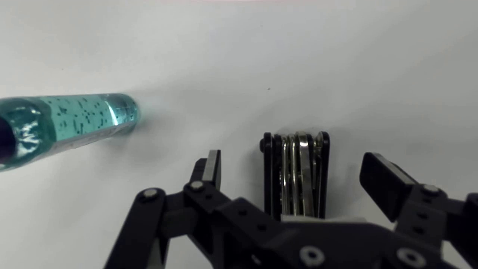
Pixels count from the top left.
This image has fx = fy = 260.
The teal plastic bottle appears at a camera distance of 11 cm.
